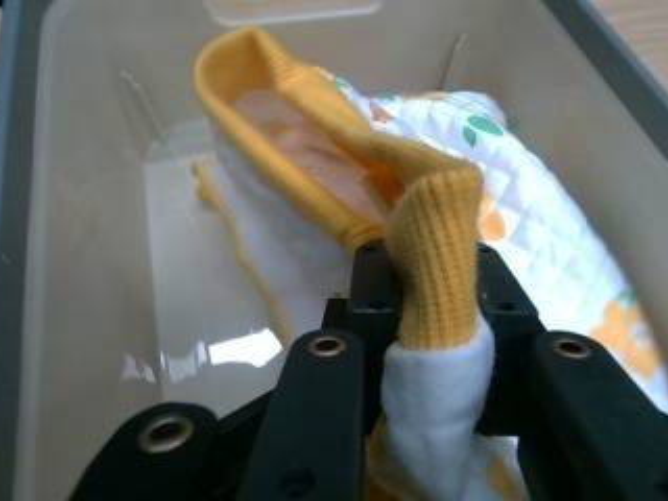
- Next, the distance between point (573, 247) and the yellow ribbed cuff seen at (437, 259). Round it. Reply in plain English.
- Straight-line distance, point (573, 247) to the yellow ribbed cuff seen at (437, 259): 0.10 meters.
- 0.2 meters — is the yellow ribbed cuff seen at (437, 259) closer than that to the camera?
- yes
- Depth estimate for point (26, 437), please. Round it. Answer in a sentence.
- From the lens, point (26, 437) is about 0.10 meters away.
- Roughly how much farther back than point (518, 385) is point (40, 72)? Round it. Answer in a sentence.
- Subtracting the depth of point (518, 385) from that of point (40, 72) gives 0.07 meters.
